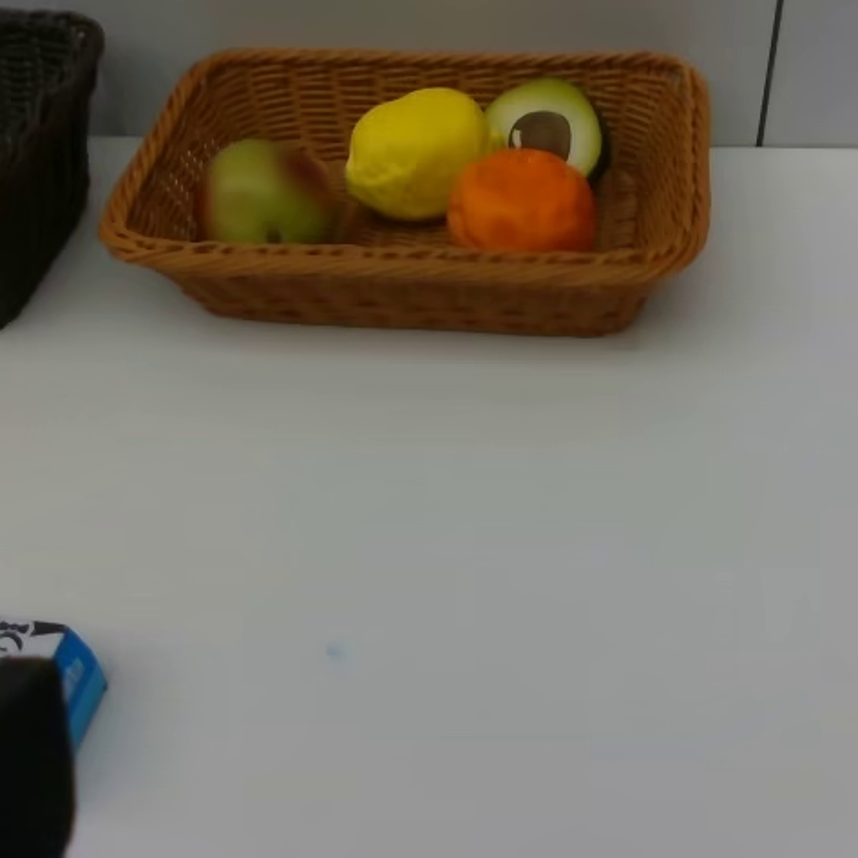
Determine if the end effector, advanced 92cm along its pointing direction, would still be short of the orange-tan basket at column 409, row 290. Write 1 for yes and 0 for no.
0
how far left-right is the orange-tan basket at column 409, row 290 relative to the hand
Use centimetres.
3.3cm left
